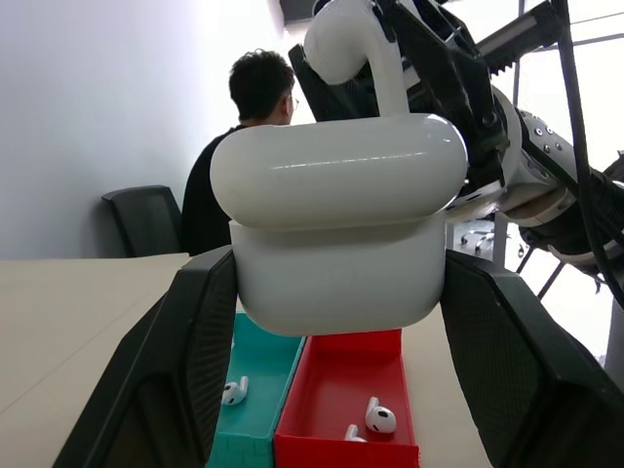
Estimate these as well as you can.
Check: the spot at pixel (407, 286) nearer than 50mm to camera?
No.

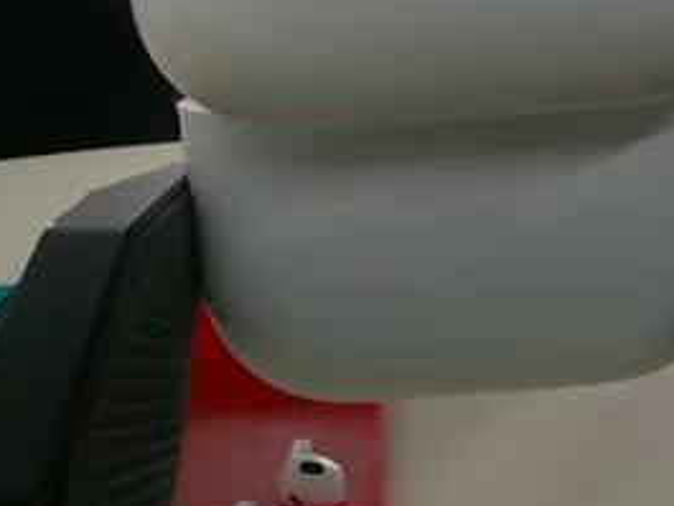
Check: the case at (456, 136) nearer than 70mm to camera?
No.

